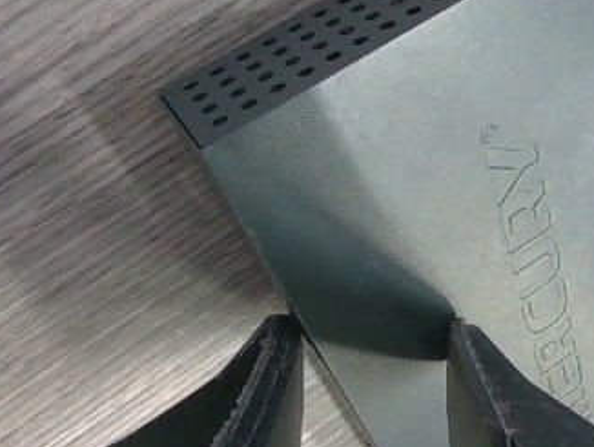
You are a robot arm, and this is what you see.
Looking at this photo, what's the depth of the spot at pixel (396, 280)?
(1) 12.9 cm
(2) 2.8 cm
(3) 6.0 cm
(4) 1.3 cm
(1) 12.9 cm
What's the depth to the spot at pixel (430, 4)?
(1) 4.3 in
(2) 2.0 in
(1) 4.3 in
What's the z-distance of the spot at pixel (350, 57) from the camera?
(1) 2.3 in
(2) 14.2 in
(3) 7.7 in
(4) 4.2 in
(4) 4.2 in
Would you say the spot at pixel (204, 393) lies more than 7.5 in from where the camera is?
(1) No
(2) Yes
(1) No
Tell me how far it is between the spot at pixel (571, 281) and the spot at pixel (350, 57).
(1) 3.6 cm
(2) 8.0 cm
(2) 8.0 cm
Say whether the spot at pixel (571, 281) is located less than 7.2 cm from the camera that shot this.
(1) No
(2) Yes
(1) No
